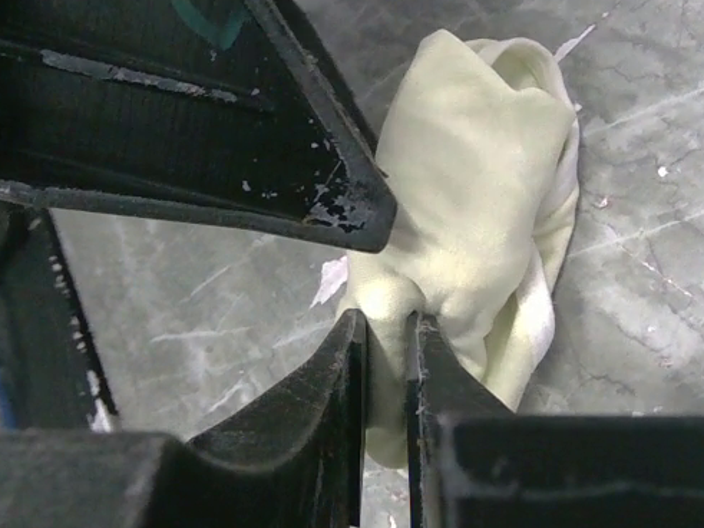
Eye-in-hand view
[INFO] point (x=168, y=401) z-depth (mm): 238
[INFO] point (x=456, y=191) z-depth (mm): 140
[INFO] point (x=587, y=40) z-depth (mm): 156
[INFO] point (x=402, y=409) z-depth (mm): 140
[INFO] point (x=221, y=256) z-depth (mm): 231
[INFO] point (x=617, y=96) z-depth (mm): 150
